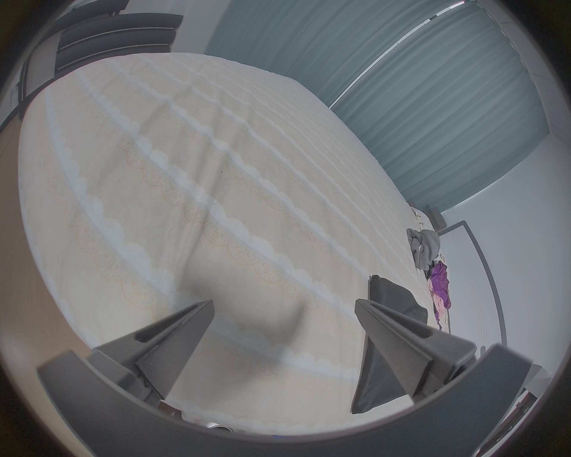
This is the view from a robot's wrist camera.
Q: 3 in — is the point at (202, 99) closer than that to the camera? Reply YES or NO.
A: NO
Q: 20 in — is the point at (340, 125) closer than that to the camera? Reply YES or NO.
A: NO
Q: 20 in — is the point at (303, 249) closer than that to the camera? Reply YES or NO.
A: YES
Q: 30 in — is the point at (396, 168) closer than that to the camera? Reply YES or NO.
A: NO
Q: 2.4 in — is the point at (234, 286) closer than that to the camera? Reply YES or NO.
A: NO
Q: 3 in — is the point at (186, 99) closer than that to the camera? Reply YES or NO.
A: NO
